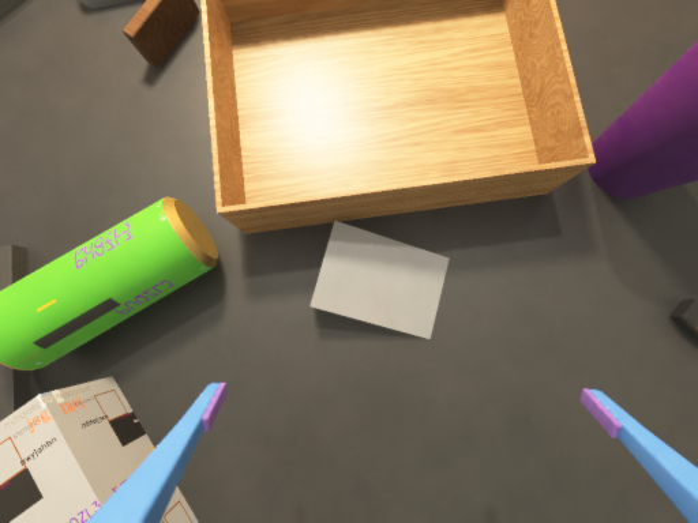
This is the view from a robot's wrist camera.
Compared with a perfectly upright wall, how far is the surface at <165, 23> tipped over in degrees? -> About 0°.
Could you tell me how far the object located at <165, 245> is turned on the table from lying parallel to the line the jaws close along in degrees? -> About 32°.
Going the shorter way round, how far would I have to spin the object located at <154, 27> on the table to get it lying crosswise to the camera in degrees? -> About 58°.
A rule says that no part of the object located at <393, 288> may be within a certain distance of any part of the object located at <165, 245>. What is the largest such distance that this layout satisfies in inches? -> About 2.7 inches.
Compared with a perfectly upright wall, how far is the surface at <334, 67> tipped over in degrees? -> About 90°.
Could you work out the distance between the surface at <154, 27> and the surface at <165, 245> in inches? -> About 6.9 inches.
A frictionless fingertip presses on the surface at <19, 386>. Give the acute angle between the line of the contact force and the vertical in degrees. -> About 88°.
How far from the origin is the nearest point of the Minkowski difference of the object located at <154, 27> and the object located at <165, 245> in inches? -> About 4.8 inches.
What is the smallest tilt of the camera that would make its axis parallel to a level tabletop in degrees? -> About 81°.
